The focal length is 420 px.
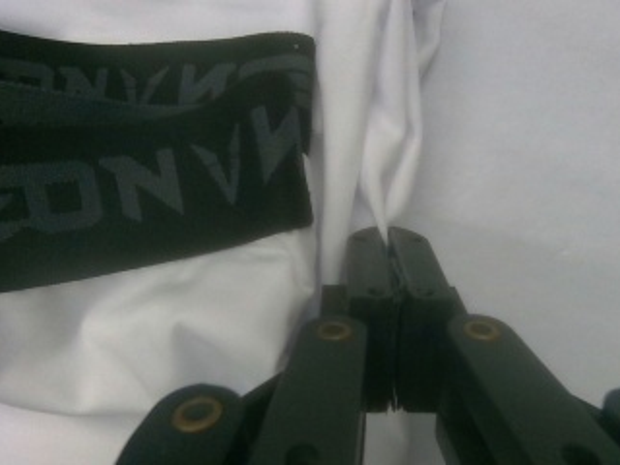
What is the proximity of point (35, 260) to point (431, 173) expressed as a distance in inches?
4.10

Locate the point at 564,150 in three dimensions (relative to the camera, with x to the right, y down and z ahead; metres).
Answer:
(0.073, -0.024, 0.114)

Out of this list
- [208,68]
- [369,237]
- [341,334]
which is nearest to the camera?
[341,334]

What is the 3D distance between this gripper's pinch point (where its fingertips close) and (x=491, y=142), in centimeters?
4.8

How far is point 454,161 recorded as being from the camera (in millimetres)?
102

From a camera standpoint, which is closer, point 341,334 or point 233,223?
point 341,334

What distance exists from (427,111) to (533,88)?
0.140 feet

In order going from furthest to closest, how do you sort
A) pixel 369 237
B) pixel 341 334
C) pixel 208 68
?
pixel 208 68, pixel 369 237, pixel 341 334

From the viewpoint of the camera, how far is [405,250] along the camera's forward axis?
0.09 meters

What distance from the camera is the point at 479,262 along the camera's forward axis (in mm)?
114

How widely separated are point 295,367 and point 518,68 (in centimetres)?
11.1

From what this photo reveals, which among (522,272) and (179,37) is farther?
(179,37)

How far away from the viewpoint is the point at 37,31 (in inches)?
6.22

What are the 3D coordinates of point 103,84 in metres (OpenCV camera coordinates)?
(-0.061, -0.044, 0.131)

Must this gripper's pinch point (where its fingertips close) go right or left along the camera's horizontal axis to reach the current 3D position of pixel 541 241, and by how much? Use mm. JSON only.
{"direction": "right", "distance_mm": 45}

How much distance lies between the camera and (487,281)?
0.370ft

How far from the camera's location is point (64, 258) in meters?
0.12

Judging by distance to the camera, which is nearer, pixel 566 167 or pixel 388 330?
pixel 388 330

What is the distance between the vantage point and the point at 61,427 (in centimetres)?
11.3

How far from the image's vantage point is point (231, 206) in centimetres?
11.0

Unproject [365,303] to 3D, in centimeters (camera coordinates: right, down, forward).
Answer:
(1.0, 1.3, 7.4)

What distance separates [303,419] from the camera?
5.2 centimetres

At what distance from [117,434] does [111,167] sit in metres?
0.07

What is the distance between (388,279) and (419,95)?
0.162 feet

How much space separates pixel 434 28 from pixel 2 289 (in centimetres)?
13.9

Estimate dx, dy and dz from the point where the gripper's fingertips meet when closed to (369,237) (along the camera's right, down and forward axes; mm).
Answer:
(-5, -5, -16)

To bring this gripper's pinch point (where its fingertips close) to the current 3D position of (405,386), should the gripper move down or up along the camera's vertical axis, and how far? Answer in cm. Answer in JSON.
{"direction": "down", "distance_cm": 2.1}
